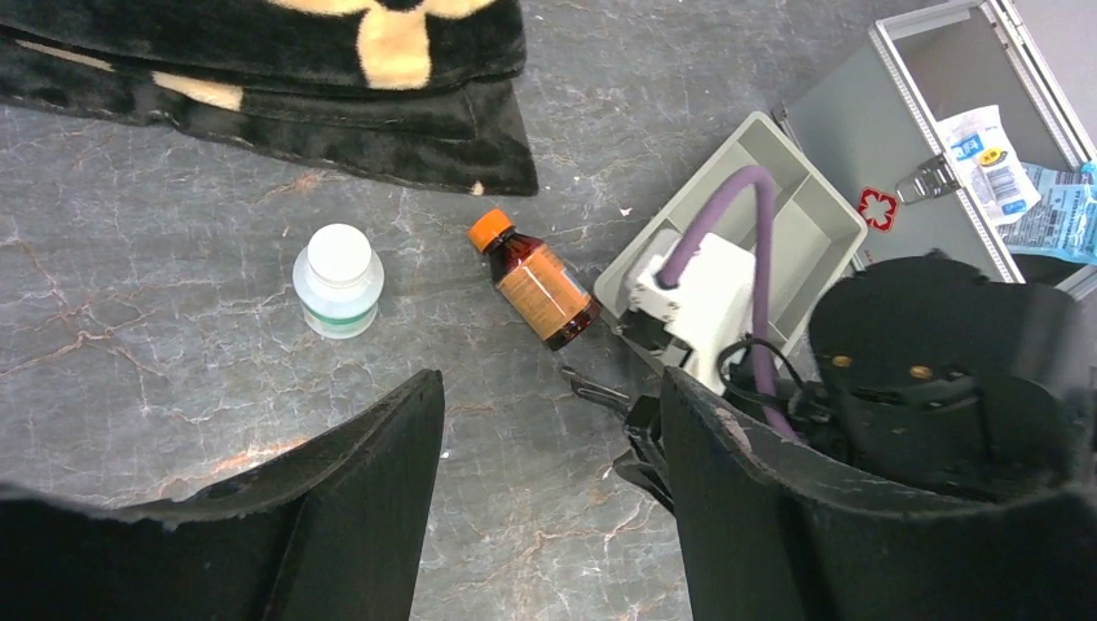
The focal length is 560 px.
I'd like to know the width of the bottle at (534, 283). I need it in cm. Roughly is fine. 4 cm
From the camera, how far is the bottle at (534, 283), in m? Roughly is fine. 0.36 m
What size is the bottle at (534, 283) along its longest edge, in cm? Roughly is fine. 10 cm
